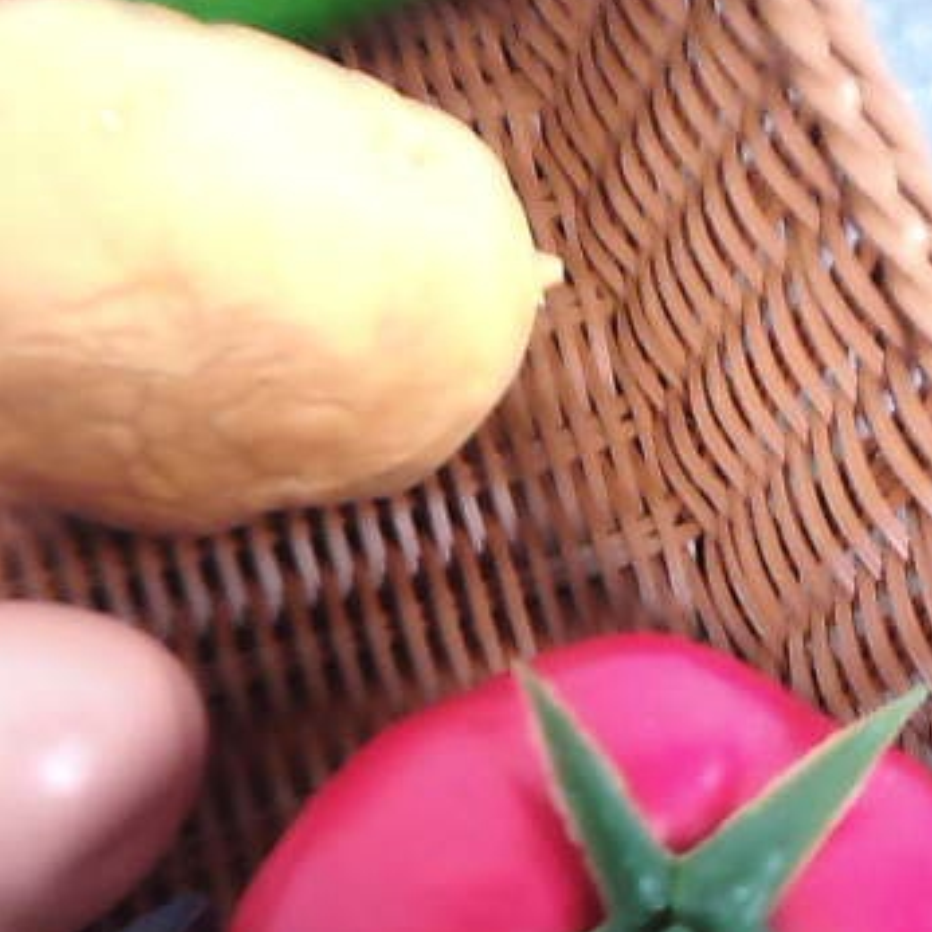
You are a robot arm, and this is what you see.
> If the arms must not cross, with one working from the image's left and the other from its right, which object goes to the right arm, the yellow-orange fruit seen at (143, 251) or the glossy red tomato seen at (412, 871)? Return JSON.
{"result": "the glossy red tomato"}
> To grab the glossy red tomato seen at (412, 871) from the side while staying clear of the yellow-orange fruit seen at (143, 251), approach from its right or left side, camera's view? Return JSON.
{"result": "right"}
> Would shoving the wicker basket seen at (866, 466) rightward bring it closer to the middle of the picture? Return JSON.
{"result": "no"}
